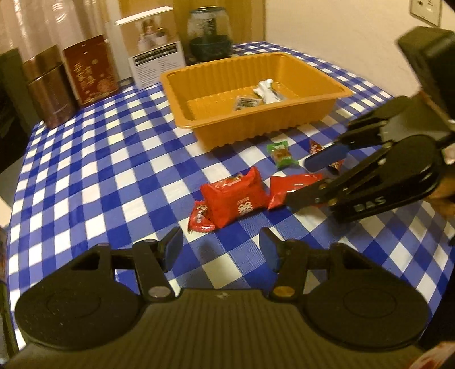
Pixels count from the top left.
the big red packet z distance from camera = 198 millimeters
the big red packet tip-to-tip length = 62 millimeters
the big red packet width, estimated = 41 millimeters
